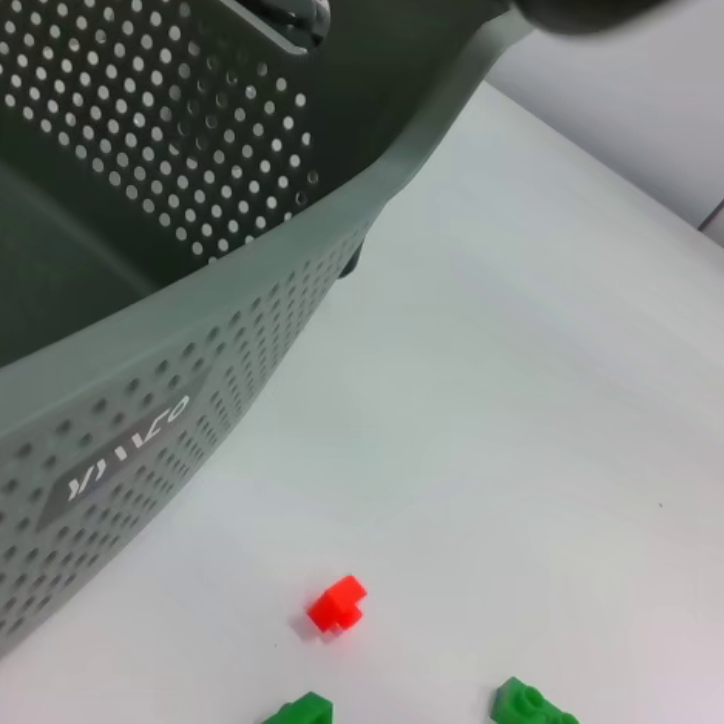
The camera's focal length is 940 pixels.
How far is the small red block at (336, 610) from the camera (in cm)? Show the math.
True span ~ 2.1 cm
Opposite edges: (319, 627), (362, 587)
Span in the image = sqrt((362 - 319)**2 + (627 - 587)**2) = 59 px
Depth = focal length * true span / span in the image = 940 * 2.1 / 59 = 33.5 cm
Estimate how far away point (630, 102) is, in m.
0.830
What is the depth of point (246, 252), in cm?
19.2
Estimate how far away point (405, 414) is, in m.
0.451
